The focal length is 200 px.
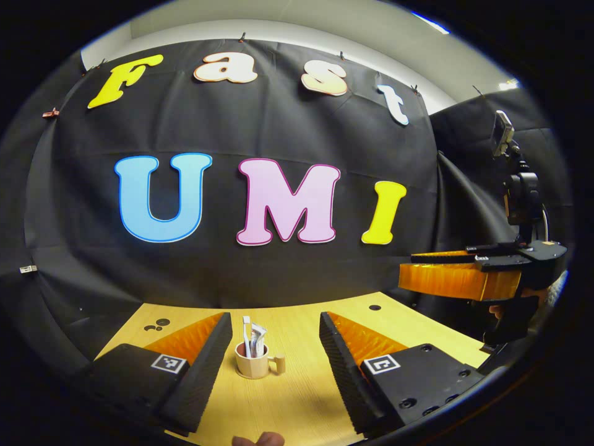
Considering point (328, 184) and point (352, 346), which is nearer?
point (352, 346)

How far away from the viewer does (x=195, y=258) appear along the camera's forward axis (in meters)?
0.58

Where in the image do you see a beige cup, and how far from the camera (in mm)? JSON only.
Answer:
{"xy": [255, 365], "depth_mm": 332}

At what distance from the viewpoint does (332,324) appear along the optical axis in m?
0.12

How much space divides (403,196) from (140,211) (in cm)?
101.5

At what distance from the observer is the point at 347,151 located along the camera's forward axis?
69.4 cm

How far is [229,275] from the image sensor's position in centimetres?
64.0

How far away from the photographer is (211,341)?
3.58 inches

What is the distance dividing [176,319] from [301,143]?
0.85m

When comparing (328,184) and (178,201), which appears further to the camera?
(328,184)

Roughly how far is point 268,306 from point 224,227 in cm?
41.1

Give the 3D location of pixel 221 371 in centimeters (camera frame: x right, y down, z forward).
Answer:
(-18.2, 43.7, 34.2)

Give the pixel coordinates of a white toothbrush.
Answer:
(245,336)

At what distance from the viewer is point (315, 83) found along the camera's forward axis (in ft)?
1.98

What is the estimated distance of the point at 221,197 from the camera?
0.57 metres

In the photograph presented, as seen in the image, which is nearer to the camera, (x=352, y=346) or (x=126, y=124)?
(x=352, y=346)

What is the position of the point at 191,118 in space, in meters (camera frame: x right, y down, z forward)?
(-0.332, -0.392, 0.494)

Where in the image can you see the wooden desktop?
(302, 402)

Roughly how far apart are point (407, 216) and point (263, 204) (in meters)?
0.65

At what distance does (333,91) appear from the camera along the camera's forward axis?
2.064 ft
